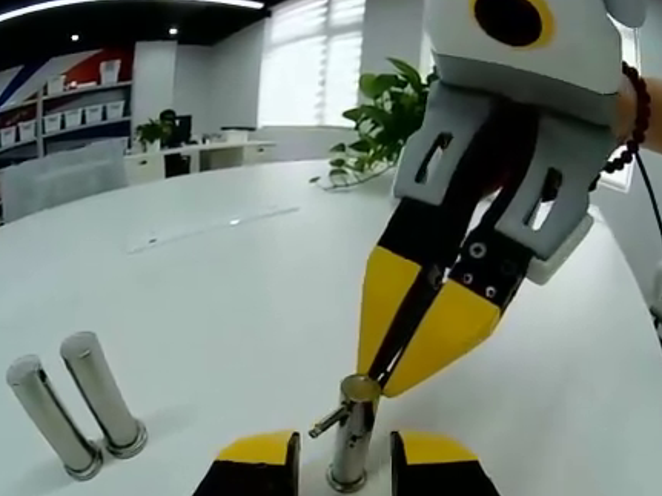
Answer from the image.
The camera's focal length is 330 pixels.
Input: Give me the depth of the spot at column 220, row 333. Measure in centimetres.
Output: About 21.9 cm.
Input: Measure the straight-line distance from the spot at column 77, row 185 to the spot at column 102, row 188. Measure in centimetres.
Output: approx 8.4 cm
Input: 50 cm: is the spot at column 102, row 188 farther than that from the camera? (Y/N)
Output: Y.
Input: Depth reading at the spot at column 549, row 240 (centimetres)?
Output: Approximately 9.1 cm.
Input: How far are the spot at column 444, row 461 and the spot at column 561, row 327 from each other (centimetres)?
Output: I'd say 24.9 cm.
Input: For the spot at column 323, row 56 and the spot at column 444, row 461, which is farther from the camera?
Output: Probably the spot at column 323, row 56.
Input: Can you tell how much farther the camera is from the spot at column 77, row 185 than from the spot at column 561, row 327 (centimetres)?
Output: The spot at column 77, row 185 is 49.5 cm farther back.
